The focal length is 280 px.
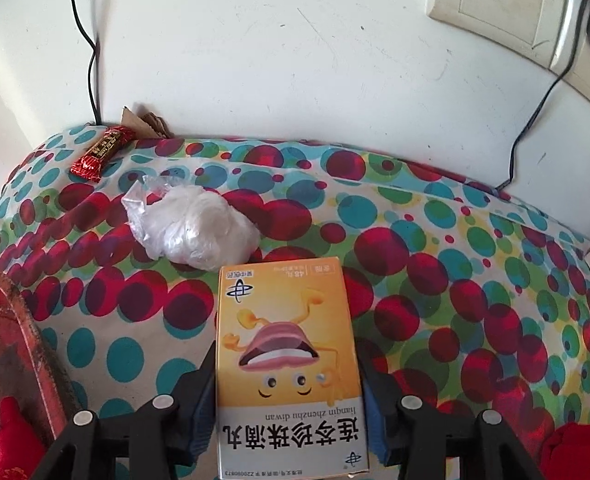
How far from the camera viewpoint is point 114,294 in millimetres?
138

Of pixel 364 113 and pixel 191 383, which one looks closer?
pixel 191 383

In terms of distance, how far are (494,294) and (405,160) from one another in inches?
4.58

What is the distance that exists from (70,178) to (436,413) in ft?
0.939

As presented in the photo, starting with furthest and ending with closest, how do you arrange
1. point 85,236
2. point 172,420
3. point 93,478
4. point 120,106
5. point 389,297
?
point 120,106 → point 85,236 → point 389,297 → point 172,420 → point 93,478

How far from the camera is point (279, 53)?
0.513ft

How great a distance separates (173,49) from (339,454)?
0.817 feet

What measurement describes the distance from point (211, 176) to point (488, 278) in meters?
0.194

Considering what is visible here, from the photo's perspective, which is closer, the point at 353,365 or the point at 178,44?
the point at 353,365

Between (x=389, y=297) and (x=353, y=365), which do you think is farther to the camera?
(x=389, y=297)

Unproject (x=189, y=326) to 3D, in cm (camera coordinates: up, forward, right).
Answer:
(-4.2, 12.9, -5.2)

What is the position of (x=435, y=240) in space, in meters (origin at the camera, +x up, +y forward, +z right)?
(0.001, 0.159, 0.086)

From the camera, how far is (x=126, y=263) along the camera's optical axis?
0.491ft

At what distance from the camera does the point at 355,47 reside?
0.142 meters

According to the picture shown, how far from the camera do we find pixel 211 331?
0.127m

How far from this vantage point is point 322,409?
8.0 centimetres

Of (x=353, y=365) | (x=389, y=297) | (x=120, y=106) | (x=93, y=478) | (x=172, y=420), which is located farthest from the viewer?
(x=120, y=106)

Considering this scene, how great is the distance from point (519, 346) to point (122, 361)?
0.221 m

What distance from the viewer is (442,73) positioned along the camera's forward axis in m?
0.138

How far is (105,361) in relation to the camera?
0.376ft

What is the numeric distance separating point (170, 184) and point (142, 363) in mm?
111

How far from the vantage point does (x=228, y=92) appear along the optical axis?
187 millimetres

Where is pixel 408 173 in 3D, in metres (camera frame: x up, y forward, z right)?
(0.049, 0.187, 0.081)
